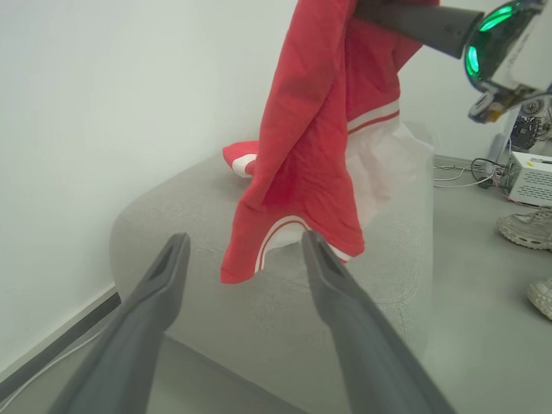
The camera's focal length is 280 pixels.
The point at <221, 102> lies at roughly 92.8 centimeters from the camera.
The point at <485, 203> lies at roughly 126.0 centimeters from the camera.
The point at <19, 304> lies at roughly 49.5 centimeters from the camera.
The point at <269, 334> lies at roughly 38.1 centimeters from the camera.
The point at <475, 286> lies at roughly 81.9 centimeters from the camera.
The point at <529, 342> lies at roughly 65.9 centimeters from the camera.
